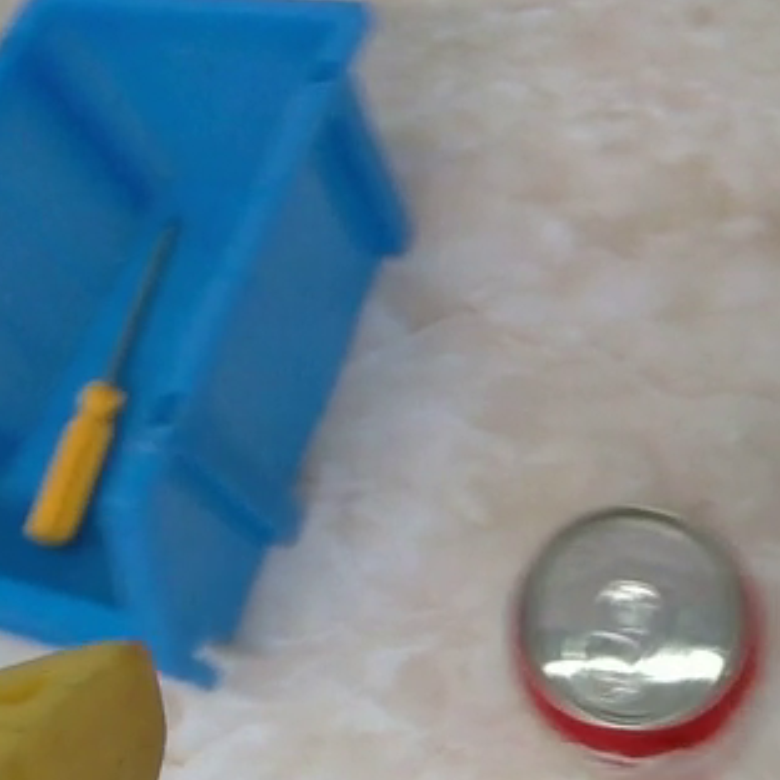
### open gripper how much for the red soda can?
58 millimetres

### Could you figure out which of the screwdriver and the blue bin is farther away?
the screwdriver

